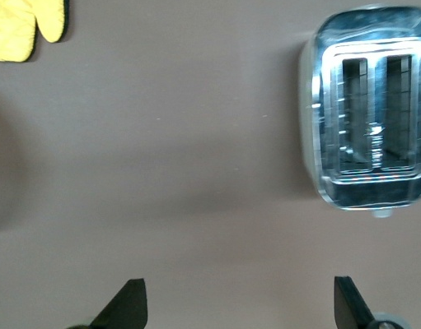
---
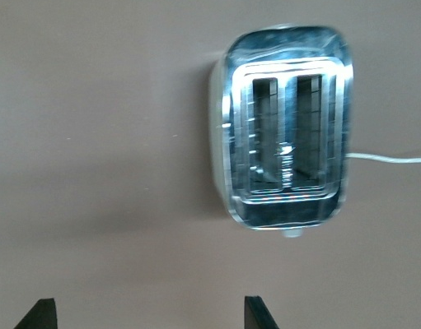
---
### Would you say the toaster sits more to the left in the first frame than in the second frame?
No.

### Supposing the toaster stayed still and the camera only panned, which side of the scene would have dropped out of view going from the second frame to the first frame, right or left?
Right.

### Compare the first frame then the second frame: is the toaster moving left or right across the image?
Left.

